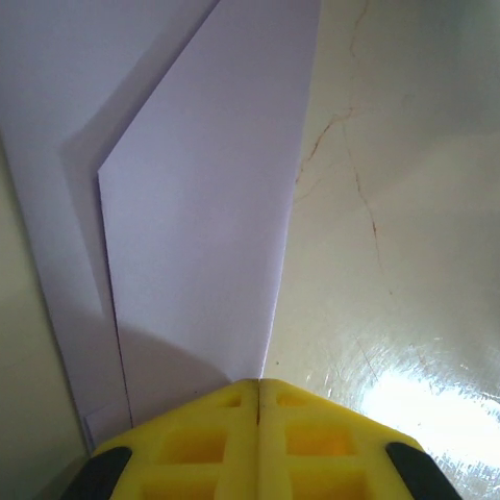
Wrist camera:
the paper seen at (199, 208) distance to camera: 83 millimetres
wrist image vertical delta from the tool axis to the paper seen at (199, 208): 43 millimetres up
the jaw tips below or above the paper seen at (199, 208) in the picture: below
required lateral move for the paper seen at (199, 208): left
